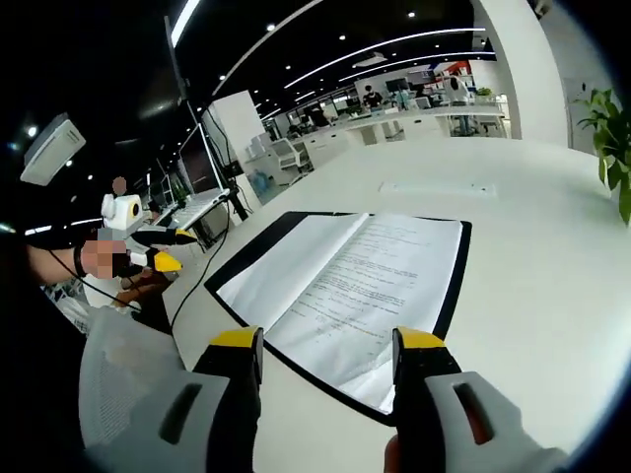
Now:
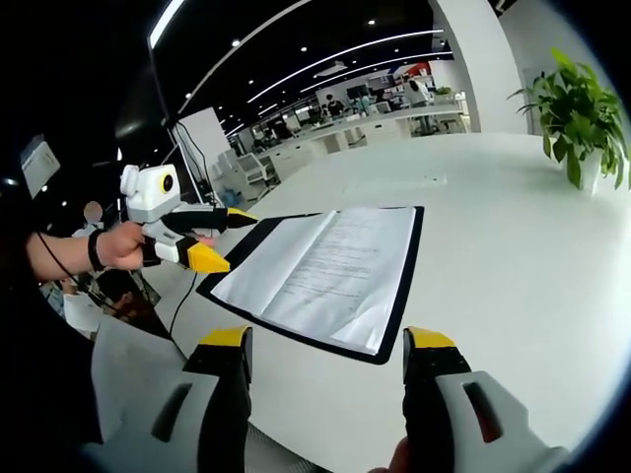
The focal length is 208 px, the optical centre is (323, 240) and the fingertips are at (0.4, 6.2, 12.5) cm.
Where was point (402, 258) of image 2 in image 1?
[443, 289]
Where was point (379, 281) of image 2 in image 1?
[411, 318]
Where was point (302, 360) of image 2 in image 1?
[308, 403]
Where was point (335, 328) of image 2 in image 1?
[347, 377]
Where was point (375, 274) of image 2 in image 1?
[407, 308]
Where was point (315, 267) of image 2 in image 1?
[336, 286]
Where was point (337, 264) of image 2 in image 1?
[363, 287]
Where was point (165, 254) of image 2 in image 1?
[137, 260]
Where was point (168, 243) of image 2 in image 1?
[139, 253]
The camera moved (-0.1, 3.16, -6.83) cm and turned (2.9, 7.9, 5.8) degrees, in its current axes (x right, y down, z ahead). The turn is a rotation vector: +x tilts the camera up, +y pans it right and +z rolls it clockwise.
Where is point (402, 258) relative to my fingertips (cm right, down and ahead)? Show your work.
Same point in image 1: (443, 289)
Lens distortion: too large to triangulate
Depth: about 29.3 cm
Right of the camera: about 11.7 cm
Down from the camera: about 2.6 cm
From the fingertips = (right, down, depth) - fingertips = (11.7, 2.6, 29.3) - (0.4, 6.2, 12.5) = (11.3, -3.6, 16.8) cm
Between the fingers? no
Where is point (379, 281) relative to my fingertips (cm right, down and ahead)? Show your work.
Same point in image 1: (411, 318)
Lens distortion: too large to triangulate
Depth: about 27.2 cm
Right of the camera: about 7.5 cm
Down from the camera: about 5.5 cm
From the fingertips = (right, down, depth) - fingertips = (7.5, 5.5, 27.2) - (0.4, 6.2, 12.5) = (7.1, -0.7, 14.7) cm
Between the fingers? no
